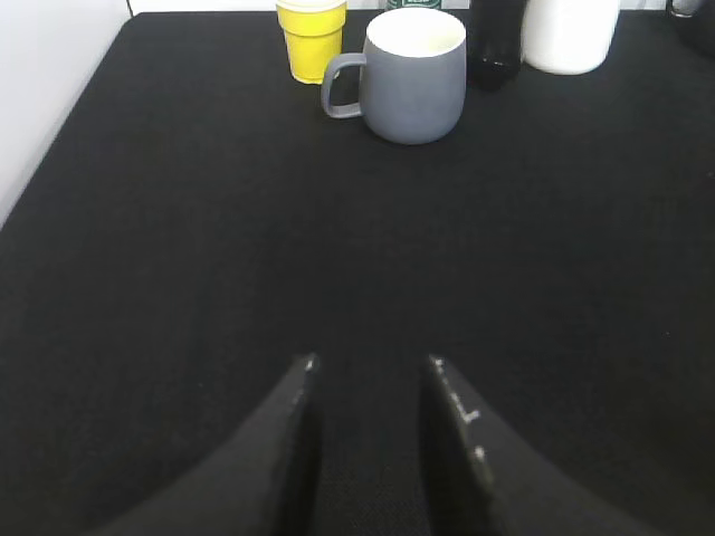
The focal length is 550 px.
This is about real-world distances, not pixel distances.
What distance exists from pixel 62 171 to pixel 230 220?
0.496 feet

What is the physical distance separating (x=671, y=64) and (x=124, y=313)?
542 millimetres

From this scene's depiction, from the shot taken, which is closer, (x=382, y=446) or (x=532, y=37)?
(x=382, y=446)

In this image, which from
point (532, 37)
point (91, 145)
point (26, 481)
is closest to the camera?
point (26, 481)

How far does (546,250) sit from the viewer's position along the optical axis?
1.238 ft

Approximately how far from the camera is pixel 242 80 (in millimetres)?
526

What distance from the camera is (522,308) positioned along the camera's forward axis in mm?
345

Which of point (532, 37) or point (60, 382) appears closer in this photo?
point (60, 382)

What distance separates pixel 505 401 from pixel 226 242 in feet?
0.690

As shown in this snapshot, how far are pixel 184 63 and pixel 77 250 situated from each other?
0.821 feet

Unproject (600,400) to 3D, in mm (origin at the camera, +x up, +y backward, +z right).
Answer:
(-83, -303, 133)

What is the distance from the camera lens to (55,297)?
35.3 centimetres

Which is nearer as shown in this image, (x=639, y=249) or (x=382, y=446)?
(x=382, y=446)

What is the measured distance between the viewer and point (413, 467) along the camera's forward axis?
28.0cm

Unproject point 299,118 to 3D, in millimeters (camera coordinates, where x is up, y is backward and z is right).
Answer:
(115, -484, -51)

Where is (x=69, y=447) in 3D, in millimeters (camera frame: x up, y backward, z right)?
(-103, -288, -149)

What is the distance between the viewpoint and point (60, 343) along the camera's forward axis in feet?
1.083

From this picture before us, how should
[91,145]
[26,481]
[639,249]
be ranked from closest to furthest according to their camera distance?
[26,481] → [639,249] → [91,145]

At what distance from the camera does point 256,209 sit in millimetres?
407

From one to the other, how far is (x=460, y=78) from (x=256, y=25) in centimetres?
27.5

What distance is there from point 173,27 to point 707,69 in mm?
544

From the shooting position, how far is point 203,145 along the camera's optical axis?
45.9cm

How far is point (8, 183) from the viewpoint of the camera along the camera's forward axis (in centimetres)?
46.1
